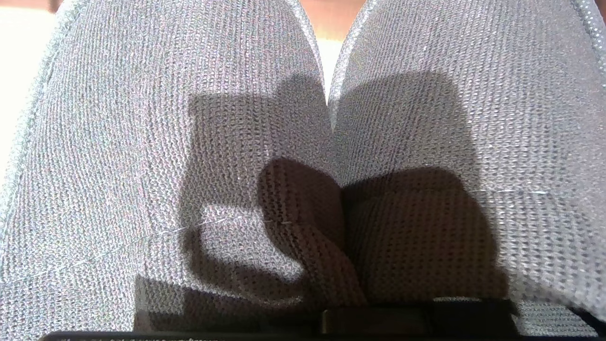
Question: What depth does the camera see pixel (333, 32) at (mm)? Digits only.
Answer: 510

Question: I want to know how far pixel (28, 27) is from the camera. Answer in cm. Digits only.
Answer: 51.6

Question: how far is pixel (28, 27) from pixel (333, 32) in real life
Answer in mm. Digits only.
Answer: 518

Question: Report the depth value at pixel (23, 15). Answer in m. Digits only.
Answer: 0.514

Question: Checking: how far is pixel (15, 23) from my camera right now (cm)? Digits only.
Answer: 51.5

